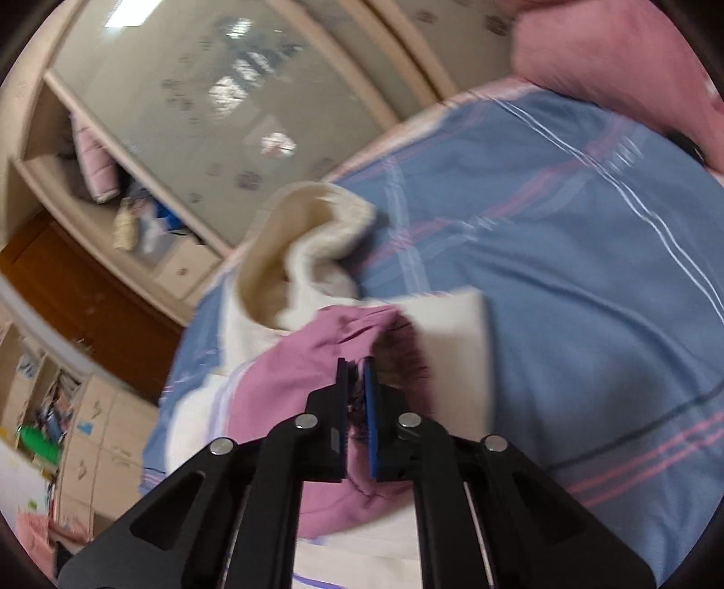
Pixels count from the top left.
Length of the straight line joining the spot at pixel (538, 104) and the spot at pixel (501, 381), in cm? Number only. 53.4
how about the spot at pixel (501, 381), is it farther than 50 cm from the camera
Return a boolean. false
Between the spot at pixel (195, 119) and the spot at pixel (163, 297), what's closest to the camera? spot at pixel (195, 119)
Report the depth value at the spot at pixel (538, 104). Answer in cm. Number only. 36.6
